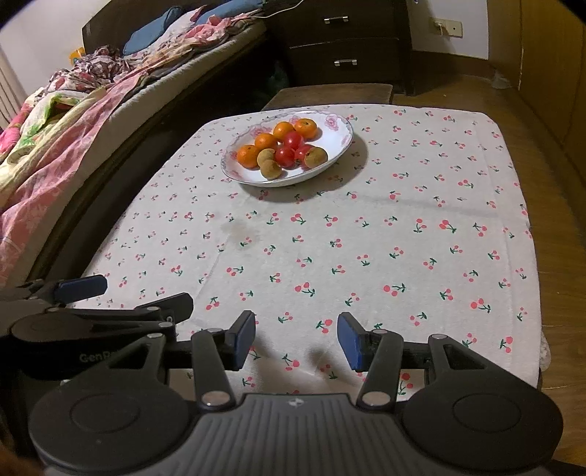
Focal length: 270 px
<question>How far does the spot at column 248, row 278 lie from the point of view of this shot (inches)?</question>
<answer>Around 10.9 in</answer>
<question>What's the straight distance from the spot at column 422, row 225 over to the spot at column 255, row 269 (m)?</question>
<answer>Around 0.178 m</answer>
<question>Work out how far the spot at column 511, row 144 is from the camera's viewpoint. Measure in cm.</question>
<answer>Around 66.1 cm</answer>
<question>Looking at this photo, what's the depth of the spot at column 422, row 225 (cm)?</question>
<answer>Around 25.7 cm</answer>
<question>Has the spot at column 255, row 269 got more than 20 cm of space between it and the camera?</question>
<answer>Yes</answer>
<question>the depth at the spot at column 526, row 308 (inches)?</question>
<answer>Around 6.9 in</answer>
